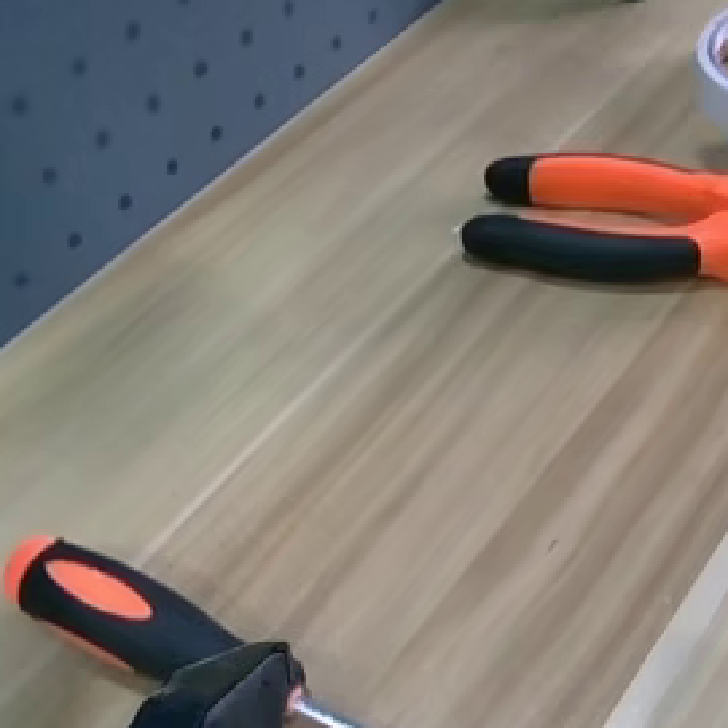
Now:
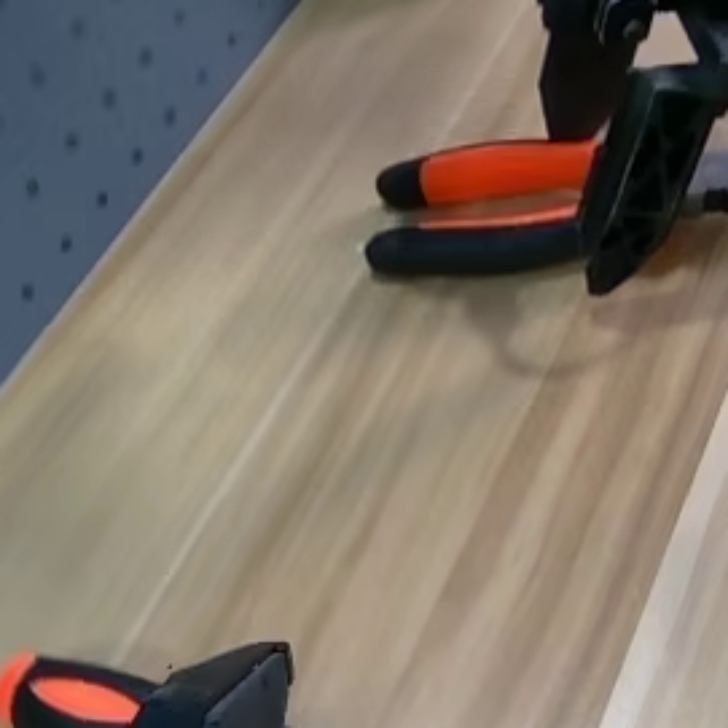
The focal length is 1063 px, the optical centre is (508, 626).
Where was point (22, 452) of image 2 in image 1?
[86, 351]
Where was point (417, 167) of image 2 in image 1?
[528, 165]
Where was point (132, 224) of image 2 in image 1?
[241, 164]
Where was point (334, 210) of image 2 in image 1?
[439, 190]
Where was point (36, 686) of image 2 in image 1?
[50, 565]
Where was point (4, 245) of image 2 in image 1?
[114, 150]
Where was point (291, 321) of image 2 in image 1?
[376, 282]
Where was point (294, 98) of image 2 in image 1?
[422, 81]
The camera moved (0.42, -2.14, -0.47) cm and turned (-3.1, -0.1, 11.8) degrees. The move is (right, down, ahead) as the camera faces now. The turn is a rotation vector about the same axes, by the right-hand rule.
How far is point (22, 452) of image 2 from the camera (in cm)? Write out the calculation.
Match in image 1: (86, 351)
Lens distortion: small
With the camera's turn undone = (86, 351) rotated by (3.1, 0.1, -11.8) degrees = (29, 383)
Parallax in y = 383 - 452 = -69 px
Pixels from centre = 383 - 626 = -243 px
Depth = (focal length × move down - pixels from centre × move ahead) / parallax = (1063 × (-2.14) - (-243) × (-0.47)) / (-69) = (-2274.82 - 114.21) / (-69) = -2389.03 / (-69) = 34.6 cm
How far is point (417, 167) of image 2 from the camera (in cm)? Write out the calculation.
Match in image 1: (528, 165)
Lens distortion: small
With the camera's turn undone = (528, 165) rotated by (3.1, 0.1, -11.8) degrees = (427, 101)
Parallax in y = 101 - 167 = -66 px
Pixels from centre = 101 - 626 = -525 px
Depth = (focal length × move down - pixels from centre × move ahead) / parallax = (1063 × (-2.14) - (-525) × (-0.47)) / (-66) = (-2274.82 - 246.75) / (-66) = -2521.57 / (-66) = 38.2 cm
